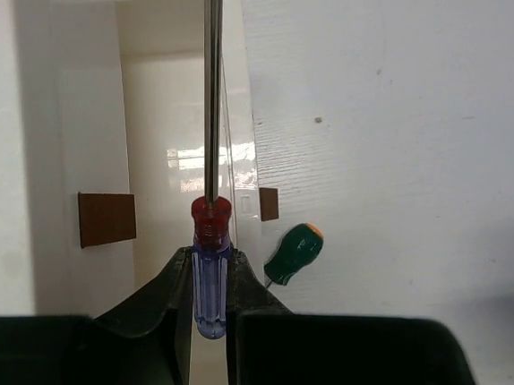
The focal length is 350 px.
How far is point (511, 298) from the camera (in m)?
0.335
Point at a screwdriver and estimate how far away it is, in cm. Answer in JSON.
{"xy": [299, 250], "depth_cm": 31.1}
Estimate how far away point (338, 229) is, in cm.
33.7
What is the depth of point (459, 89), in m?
0.330
